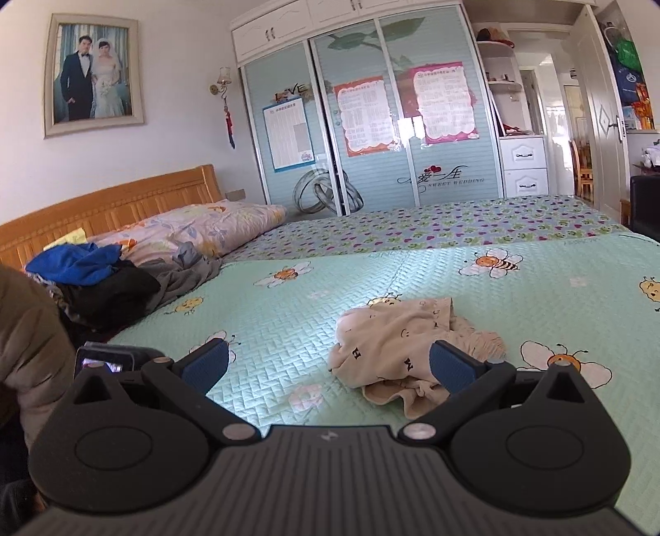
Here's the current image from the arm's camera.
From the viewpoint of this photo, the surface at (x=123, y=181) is 1.53 m away.
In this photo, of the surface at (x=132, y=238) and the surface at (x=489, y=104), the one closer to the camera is the surface at (x=132, y=238).
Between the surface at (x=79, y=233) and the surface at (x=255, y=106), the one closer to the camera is the surface at (x=79, y=233).
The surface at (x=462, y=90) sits 1.89 m from the camera.
